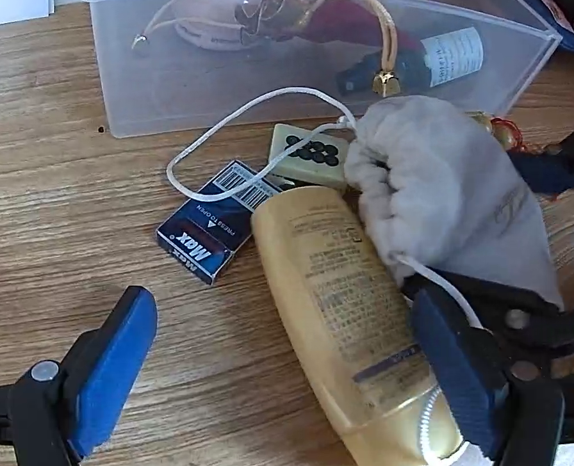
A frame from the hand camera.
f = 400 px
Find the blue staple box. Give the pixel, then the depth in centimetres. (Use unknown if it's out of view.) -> (206, 238), 13.7 cm
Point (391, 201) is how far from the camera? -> About 12.0 cm
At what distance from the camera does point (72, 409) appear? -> About 6.6 cm
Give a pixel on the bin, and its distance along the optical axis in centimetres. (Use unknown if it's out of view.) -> (113, 56), 11.8 cm
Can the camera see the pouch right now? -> Yep
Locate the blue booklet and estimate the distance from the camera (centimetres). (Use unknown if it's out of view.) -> unknown
